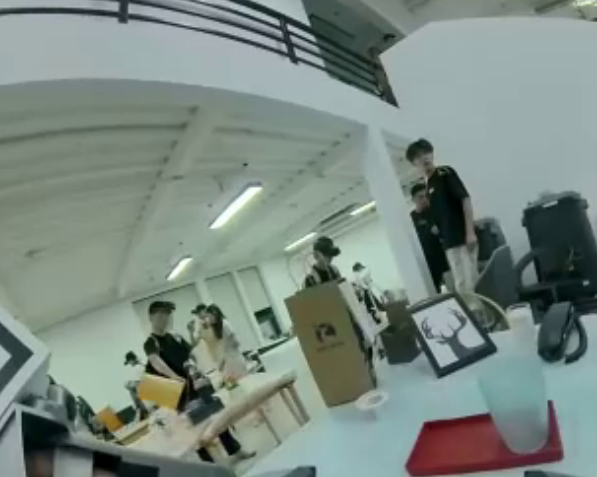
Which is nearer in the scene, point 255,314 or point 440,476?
point 440,476

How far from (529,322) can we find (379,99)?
3456 mm

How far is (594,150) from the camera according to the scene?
201.2cm

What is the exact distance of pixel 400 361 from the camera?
71.9 cm

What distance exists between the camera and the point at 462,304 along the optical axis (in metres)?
0.631

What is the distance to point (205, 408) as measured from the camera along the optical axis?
183.9cm

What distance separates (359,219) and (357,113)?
2.408 metres

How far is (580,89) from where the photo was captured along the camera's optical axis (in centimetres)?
210.1

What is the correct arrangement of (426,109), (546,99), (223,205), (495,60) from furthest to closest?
(223,205) > (426,109) > (495,60) > (546,99)

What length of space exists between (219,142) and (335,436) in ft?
9.873

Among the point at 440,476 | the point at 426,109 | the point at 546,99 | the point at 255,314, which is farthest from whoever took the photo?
the point at 255,314

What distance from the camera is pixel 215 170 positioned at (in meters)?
3.543

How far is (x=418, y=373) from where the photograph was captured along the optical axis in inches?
23.14

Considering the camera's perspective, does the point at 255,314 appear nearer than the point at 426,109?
No

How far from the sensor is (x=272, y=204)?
16.139 feet

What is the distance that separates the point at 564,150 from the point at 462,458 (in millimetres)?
3298

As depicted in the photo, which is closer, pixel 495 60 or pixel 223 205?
pixel 495 60

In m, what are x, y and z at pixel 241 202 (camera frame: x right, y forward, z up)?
(-0.682, 3.893, 0.438)

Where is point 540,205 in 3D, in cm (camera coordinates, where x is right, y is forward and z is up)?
(191.1, 196.8, 40.4)

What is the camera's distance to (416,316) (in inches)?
25.90

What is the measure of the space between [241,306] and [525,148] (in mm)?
4917

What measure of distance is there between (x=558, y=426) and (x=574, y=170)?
10.368ft

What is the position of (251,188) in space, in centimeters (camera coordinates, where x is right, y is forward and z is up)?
(-51.7, 354.2, 54.6)
